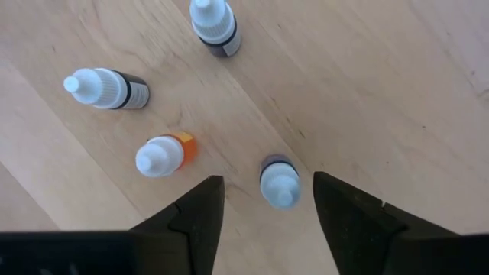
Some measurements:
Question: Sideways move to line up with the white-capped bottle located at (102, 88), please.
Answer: 6.8 centimeters left

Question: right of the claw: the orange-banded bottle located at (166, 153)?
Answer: Nope

